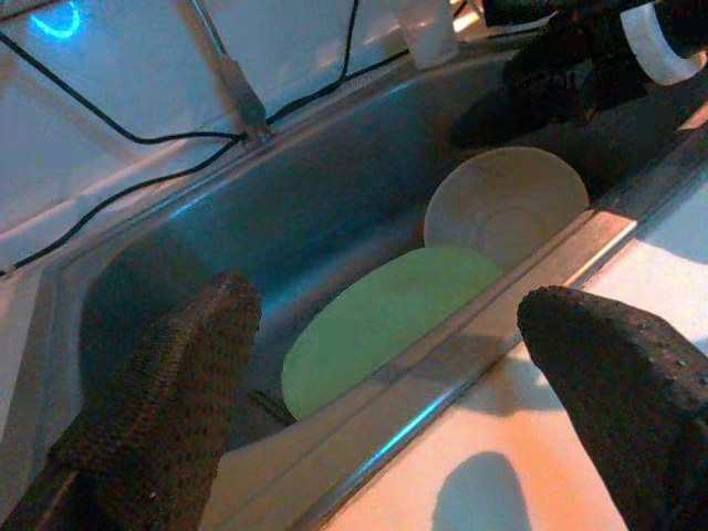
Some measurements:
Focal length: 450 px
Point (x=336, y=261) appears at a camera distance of 21.6 inches.
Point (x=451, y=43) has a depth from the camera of 20.4 inches.
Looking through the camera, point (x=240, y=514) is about 5.5 inches away.
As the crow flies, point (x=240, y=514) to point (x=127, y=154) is 18.5 inches.
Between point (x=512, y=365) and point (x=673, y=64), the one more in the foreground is point (x=512, y=365).
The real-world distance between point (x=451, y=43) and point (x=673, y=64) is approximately 15.0 inches.
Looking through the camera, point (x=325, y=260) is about 21.6 inches away.
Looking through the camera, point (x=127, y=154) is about 19.7 inches away.
